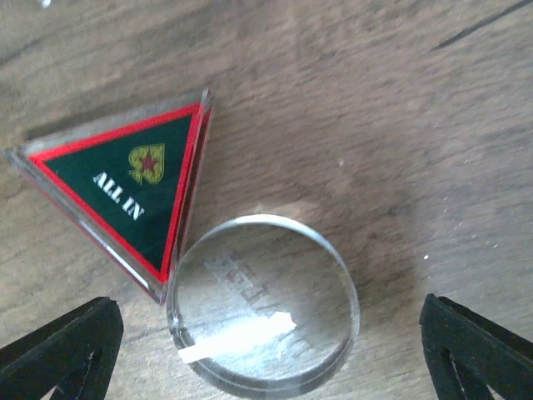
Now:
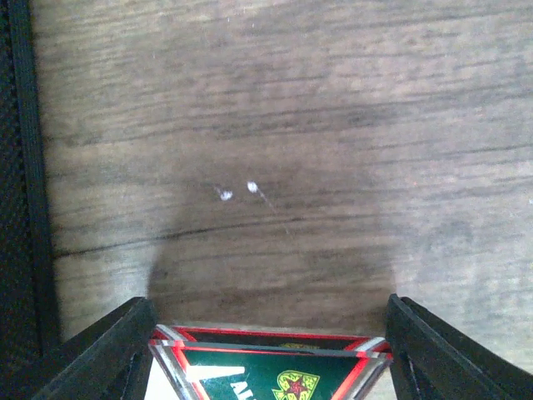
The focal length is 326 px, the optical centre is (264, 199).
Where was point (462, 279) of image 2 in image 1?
[283, 24]
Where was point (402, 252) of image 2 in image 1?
[217, 12]
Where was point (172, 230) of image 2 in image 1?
[13, 48]
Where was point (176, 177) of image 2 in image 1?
out of view
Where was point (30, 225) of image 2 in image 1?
out of view
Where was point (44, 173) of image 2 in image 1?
out of view
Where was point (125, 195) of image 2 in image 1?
out of view
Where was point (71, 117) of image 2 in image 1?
out of view
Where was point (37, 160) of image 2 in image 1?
out of view
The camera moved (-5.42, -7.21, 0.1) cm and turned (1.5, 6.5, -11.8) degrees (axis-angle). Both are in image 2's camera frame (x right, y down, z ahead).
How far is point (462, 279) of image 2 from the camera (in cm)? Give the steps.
Match in image 1: (283, 24)
Lens distortion: small
Without the rotation = (283, 24) rotated by (-1.5, -6.5, 11.8) degrees = (280, 39)
Shift in y = 39 - 279 = -240 px
Pixels from centre = 39 - 199 = -160 px
Depth = (focal length · move down - pixels from centre · move ahead) / shift = (326 · (-7.21) - (-160) · 0.1) / (-240) = (-2350.46 - (-16)) / (-240) = -2334.46 / (-240) = 9.7 cm
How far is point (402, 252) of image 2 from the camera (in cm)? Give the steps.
Match in image 1: (217, 12)
Lens distortion: small
Without the rotation = (217, 12) rotated by (-1.5, -6.5, 11.8) degrees = (219, 11)
Shift in y = 11 - 252 = -241 px
Pixels from centre = 11 - 199 = -188 px
Depth = (focal length · move down - pixels from centre · move ahead) / shift = (326 · (-7.21) - (-188) · 0.1) / (-241) = (-2350.46 - (-18.8)) / (-241) = -2331.66 / (-241) = 9.7 cm
